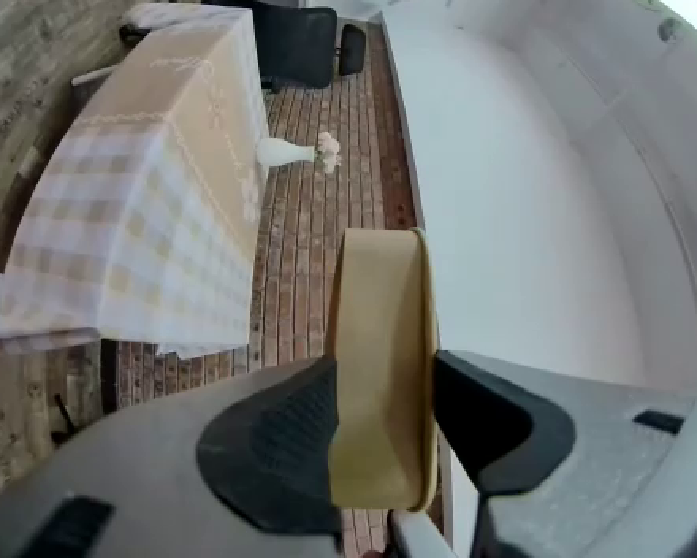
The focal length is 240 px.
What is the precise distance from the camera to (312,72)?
1.189 m

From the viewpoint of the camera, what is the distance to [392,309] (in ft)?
0.393

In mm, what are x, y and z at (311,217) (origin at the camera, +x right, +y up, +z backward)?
(-177, 280, -1087)

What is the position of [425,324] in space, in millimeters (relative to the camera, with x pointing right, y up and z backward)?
(38, -23, -116)

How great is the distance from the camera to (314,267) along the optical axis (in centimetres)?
103.9

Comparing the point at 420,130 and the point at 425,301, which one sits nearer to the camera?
the point at 425,301

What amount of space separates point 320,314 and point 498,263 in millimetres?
835

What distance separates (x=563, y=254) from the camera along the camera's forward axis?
3.457 ft

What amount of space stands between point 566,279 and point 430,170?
0.988 m

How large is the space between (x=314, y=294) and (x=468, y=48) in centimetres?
269.8

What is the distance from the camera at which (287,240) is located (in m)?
1.051

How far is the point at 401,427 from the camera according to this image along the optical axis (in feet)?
0.369

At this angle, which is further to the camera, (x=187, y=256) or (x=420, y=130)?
(x=420, y=130)

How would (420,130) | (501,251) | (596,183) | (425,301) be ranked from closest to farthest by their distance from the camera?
(425,301) < (501,251) < (420,130) < (596,183)

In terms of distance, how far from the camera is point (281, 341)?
0.958 m

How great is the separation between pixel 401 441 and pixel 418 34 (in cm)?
274.0

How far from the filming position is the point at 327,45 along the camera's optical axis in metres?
1.094

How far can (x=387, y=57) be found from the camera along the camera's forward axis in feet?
4.857

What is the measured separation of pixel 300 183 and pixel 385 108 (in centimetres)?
83.3

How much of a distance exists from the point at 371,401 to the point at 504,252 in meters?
1.170

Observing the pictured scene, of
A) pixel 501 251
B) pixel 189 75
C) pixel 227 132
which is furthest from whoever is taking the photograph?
pixel 501 251

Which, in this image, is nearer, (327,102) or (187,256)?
(187,256)

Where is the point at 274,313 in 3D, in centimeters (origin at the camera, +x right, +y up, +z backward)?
(-29.9, -14.2, -97.8)
